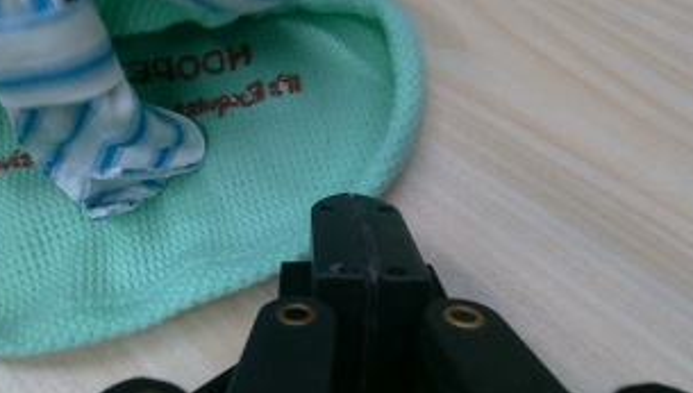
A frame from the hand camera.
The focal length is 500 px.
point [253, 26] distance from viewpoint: 6.1 inches.
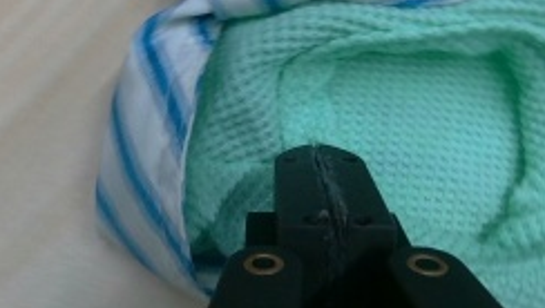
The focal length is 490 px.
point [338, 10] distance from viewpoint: 3.9 inches.
